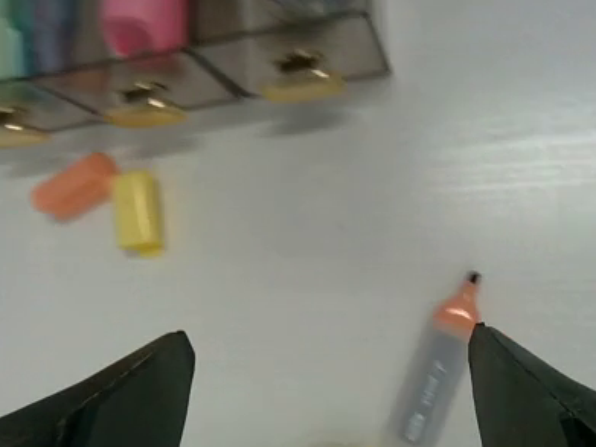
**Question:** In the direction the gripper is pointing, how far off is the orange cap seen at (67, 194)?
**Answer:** About 15.8 cm.

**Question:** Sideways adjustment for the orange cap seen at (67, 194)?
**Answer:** Left by 14.7 cm.

